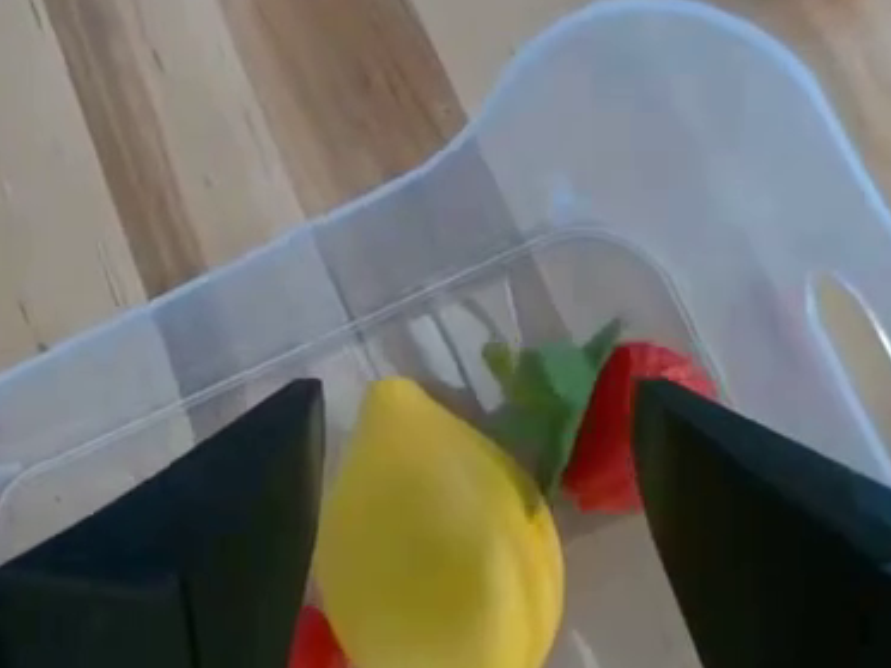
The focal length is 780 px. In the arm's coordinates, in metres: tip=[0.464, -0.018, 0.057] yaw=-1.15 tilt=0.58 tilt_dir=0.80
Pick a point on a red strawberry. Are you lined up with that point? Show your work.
Red strawberry: at (599, 482)
Going straight down, the gripper lands at: (526, 413)
Error right in the picture ≈ 0.014 m
Error up in the picture ≈ -0.012 m
Picture right, in the arm's axes = (cos(yaw), sin(yaw)) = (cos(-1.15), sin(-1.15)) = (0.408, -0.913)
Picture up, in the arm's axes = (-sin(yaw), cos(yaw)) = (0.913, 0.408)
Move = error right × picture right + error up × picture up = 0.014 × (0.408, -0.913) + (-0.012) × (0.913, 0.408) = (-0.005, -0.018) m
Target = tip + move = (0.464, -0.018) + (-0.005, -0.018) = (0.459, -0.036) m
Distance to move = √((-0.005)² + (-0.018)²) = 0.019 m
Lined up (within 0.02 m)? 0.019 < 0.02, so yes
